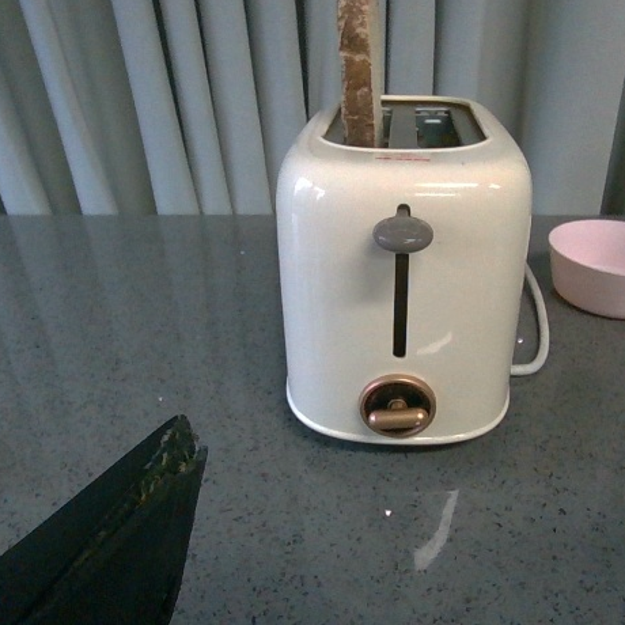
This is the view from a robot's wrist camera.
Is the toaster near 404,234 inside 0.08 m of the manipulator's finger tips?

No.

